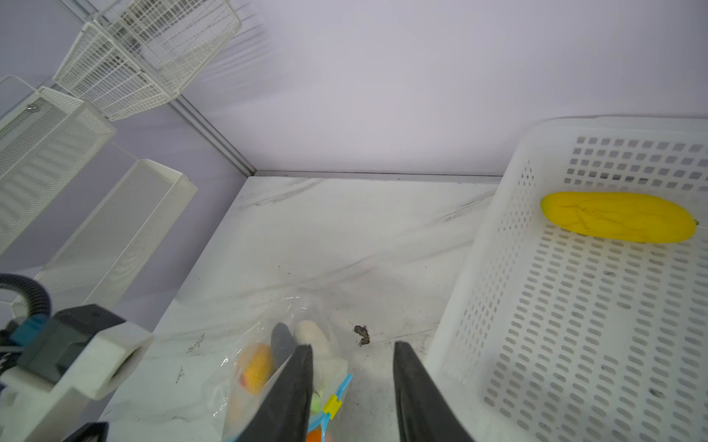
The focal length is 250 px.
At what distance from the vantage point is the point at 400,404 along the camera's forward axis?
8.4 centimetres

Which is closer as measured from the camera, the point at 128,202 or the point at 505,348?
the point at 505,348

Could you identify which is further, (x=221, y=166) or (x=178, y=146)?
(x=221, y=166)

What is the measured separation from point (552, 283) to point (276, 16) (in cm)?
48.7

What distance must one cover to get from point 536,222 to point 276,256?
468 millimetres

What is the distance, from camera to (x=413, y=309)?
14.18 inches

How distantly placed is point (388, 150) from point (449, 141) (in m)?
0.117

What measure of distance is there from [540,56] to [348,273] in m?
0.372

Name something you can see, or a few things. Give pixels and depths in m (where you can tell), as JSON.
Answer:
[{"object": "yellow slider", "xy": [332, 404]}, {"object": "white perforated basket", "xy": [495, 245], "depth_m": 0.271}, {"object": "dark stain", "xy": [362, 334], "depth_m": 0.374}]

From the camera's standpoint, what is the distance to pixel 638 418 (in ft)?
0.733

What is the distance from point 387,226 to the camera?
45.2 centimetres

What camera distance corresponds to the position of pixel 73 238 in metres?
0.490

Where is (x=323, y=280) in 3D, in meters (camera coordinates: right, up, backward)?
(-0.048, -0.115, -0.453)

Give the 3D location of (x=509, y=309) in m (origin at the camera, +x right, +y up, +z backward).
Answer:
(0.195, -0.110, -0.303)

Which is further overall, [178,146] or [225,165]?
[225,165]

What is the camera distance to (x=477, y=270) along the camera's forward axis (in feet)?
0.827

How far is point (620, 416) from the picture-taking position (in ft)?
0.748

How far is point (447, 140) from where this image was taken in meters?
0.406
